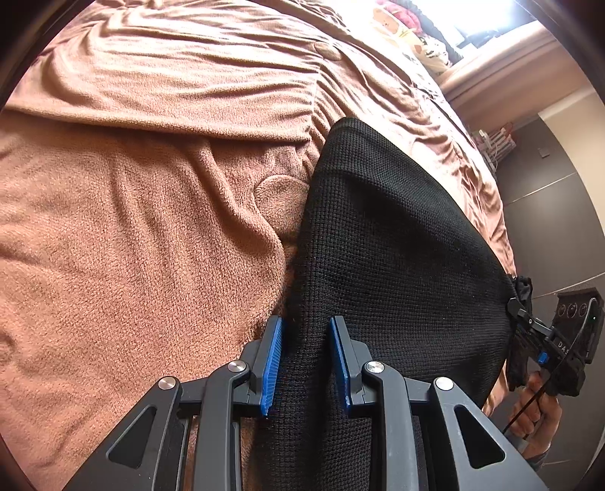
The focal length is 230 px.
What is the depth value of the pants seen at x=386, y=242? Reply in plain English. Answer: Close to 15.1 centimetres.
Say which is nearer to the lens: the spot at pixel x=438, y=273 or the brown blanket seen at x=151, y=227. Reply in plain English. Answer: The brown blanket seen at x=151, y=227 is closest.
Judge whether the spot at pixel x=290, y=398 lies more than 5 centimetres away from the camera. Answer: Yes.
